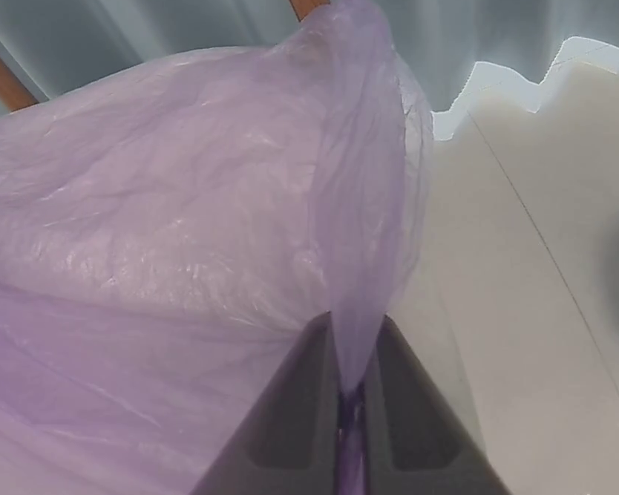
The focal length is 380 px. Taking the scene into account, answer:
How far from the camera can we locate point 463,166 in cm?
61.0

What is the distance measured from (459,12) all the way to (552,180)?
1.014ft

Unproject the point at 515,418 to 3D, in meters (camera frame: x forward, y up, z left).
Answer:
(0.433, -0.220, -0.237)

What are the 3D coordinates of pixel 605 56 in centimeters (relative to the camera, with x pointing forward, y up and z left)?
(55.9, 33.6, -58.8)

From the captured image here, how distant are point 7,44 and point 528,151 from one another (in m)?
0.81

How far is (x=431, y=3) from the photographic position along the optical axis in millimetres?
420

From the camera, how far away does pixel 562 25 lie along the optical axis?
0.54m

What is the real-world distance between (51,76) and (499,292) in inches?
27.39

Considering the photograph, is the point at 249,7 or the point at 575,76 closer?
the point at 249,7

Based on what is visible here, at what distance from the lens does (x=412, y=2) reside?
425 millimetres

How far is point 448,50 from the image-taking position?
1.697ft

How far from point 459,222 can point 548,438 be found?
32.2 centimetres

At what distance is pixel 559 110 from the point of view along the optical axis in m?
0.57

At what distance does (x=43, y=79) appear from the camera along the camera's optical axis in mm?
450

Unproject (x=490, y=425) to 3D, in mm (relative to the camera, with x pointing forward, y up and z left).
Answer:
(441, -227, -209)

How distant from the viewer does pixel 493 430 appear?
43.7cm

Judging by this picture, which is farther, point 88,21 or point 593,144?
point 593,144

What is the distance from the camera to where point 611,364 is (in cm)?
40.8

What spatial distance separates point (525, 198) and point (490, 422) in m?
0.33

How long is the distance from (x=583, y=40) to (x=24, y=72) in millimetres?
965

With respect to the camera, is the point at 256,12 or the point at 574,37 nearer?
the point at 256,12
